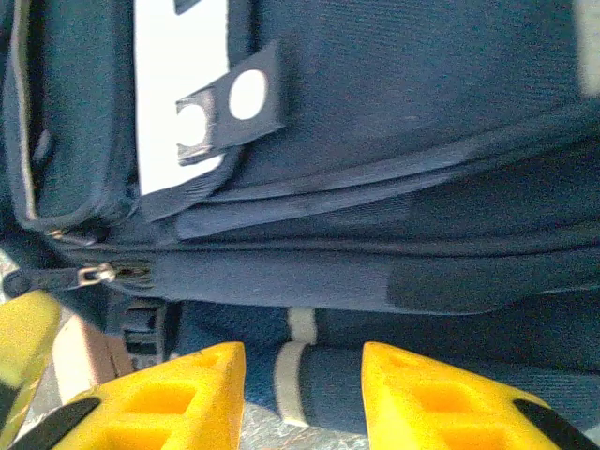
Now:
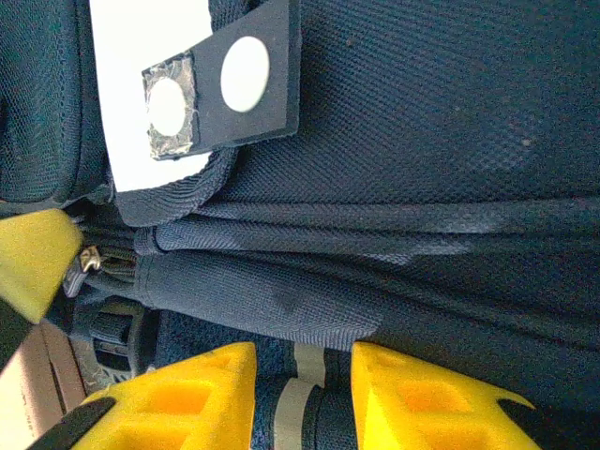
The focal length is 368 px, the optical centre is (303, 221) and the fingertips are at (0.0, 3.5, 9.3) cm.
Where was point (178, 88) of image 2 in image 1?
[201, 110]
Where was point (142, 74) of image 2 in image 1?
[176, 103]
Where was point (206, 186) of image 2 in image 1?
[219, 177]
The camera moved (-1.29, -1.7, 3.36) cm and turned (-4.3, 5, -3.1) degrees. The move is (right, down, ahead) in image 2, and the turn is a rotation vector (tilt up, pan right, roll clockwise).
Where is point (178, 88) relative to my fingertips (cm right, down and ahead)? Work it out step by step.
In image 1: (201, 110)
Lens distortion: small, but there's too little parallax to triangulate reliably
Depth: about 9.1 cm
Right of the camera = (x - centre x) * depth / focal length = (178 - 303) * 9.1 / 368 = -3.1 cm
Down from the camera = (y - centre y) * depth / focal length = (88 - 221) * 9.1 / 368 = -3.3 cm
From the fingertips = (right, down, depth) - fingertips = (-3.1, -3.3, 9.1) - (0.0, 3.5, 9.3) = (-3.1, -6.8, -0.2) cm
If I closed now, would that point be between the fingertips? no
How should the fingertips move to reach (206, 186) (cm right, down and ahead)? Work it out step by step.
In image 1: (219, 177)
Lens distortion: small
With the camera's turn undone = (219, 177) rotated by (4.3, -5, 3.1) degrees = (187, 142)
Parallax in y = 142 - 186 = -44 px
Pixels from centre = 142 - 221 = -79 px
Depth = (focal length * move down - pixels from centre * move ahead) / parallax = (368 * (-1.7) - (-79) * 3.36) / (-44) = (-625.6 - (-265.44)) / (-44) = -360.16 / (-44) = 8.2 cm
Right of the camera = (x - centre x) * depth / focal length = (206 - 303) * 8.2 / 368 = -2.2 cm
Down from the camera = (y - centre y) * depth / focal length = (186 - 221) * 8.2 / 368 = -0.8 cm
From the fingertips = (right, down, depth) - fingertips = (-2.2, -0.8, 8.2) - (0.0, 3.5, 9.3) = (-2.2, -4.3, -1.1) cm
If I closed now, would that point be between the fingertips? no
